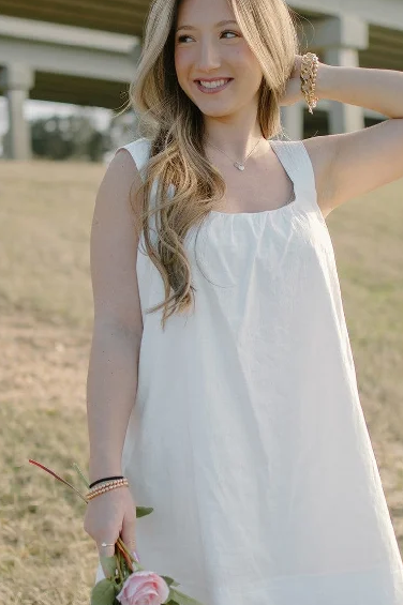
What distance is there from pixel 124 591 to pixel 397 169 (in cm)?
115

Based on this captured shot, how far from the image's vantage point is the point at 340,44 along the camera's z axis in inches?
647

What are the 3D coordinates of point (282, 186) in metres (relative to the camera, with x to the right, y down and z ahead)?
(0.17, -0.25, 2.08)

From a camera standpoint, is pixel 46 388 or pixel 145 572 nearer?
pixel 145 572

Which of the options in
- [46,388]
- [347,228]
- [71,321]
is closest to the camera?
[46,388]

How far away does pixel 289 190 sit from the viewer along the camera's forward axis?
2080 mm

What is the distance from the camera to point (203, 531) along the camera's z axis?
6.05 feet

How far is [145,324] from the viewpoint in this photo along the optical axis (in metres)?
1.92

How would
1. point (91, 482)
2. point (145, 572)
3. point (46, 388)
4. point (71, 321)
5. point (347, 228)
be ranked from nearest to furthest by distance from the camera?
point (145, 572), point (91, 482), point (46, 388), point (71, 321), point (347, 228)

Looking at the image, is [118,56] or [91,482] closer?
[91,482]

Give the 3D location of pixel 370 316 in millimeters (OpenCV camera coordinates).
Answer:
(1392, 116, 7999)

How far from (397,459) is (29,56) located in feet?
54.8

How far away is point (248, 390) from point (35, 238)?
24.5ft

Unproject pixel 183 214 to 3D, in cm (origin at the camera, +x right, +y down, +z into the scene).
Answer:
(-3, -17, 188)

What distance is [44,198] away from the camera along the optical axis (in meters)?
10.9

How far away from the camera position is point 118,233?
1.91 meters

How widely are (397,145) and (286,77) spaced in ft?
0.93

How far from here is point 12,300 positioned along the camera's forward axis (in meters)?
7.41

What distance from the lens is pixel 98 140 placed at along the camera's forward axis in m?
48.2

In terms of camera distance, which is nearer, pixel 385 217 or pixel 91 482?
pixel 91 482

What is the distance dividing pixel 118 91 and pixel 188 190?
2341 cm

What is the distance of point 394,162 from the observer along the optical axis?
2.17 meters

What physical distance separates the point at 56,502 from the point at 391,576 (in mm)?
2680
